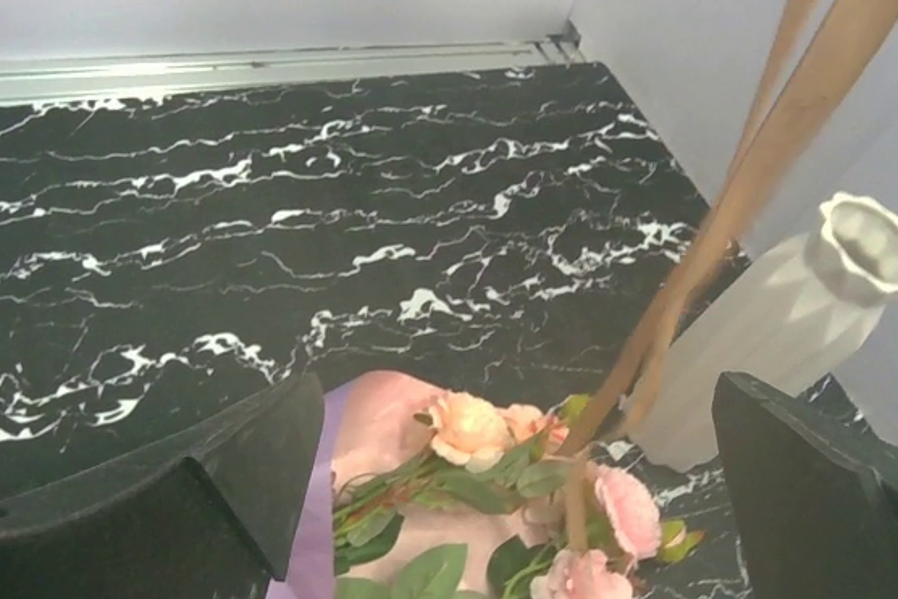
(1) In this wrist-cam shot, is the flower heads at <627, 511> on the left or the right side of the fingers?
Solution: Right
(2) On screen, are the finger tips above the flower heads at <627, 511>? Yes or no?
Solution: Yes
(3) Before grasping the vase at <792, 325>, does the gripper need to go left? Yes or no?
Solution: No
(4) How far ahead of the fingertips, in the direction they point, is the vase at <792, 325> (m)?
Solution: Around 0.158 m
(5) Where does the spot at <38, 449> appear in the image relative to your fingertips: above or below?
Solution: Below
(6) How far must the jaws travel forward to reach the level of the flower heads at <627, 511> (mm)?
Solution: Around 94 mm
